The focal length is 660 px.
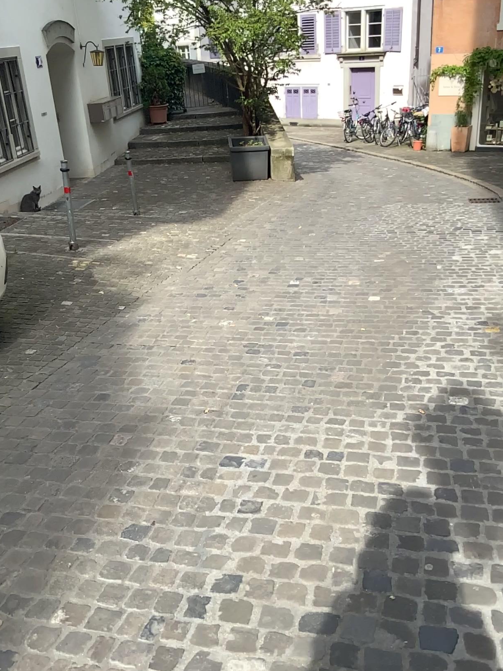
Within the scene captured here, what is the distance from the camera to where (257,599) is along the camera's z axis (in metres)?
2.05

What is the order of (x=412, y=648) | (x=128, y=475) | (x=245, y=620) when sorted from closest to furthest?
1. (x=412, y=648)
2. (x=245, y=620)
3. (x=128, y=475)

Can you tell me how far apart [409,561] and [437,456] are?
26.6 inches

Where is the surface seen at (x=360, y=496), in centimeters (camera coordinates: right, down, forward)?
(41, 61, 252)

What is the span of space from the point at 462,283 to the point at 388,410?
2.20 meters

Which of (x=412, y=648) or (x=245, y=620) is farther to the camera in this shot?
(x=245, y=620)

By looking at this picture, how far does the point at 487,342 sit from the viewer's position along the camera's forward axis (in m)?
3.90

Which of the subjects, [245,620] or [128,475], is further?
[128,475]

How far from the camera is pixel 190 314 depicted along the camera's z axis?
470cm

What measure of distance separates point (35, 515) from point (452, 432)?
1778 millimetres

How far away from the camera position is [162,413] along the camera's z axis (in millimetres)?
3298

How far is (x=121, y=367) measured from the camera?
3.88 meters

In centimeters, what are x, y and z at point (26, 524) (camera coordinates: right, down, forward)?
(-84, 71, 247)

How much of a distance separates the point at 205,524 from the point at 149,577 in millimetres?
313

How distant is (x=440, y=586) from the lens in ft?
6.70

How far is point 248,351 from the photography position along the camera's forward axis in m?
4.00

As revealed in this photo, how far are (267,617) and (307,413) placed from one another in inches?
52.5

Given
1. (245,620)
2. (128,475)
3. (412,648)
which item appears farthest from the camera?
(128,475)

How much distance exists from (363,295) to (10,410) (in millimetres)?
2616

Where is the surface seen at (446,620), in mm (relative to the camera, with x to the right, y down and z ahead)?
(561, 819, 1918)

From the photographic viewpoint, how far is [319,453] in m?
2.83

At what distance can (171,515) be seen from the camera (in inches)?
97.7
